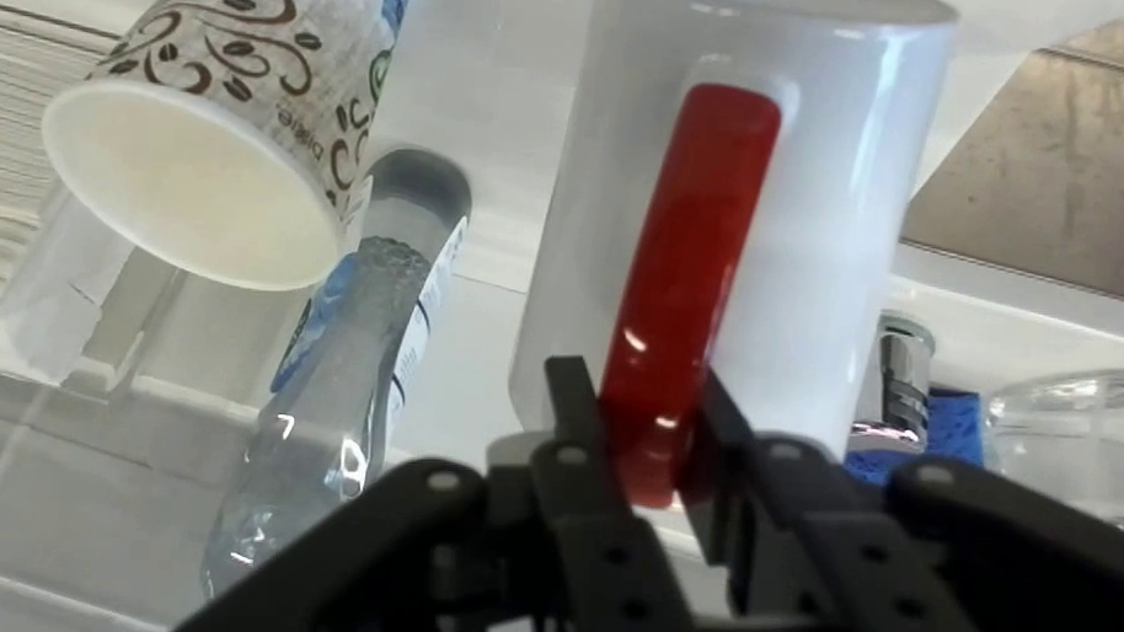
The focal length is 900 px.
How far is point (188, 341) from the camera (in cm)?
44.4
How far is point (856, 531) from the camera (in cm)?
10.2
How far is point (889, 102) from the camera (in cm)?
15.6
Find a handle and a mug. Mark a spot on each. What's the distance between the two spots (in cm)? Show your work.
Handle: at (729, 117), depth ≈ 14.1 cm
Mug: at (204, 138), depth ≈ 23.1 cm
Difference across the image ≈ 10.9 cm
Depth difference = 23.1 - 14.1 = 9.0 cm
Total distance = √(difference across the image² + depth difference²) = √(10.9² + 9.0²) = 14.1 cm
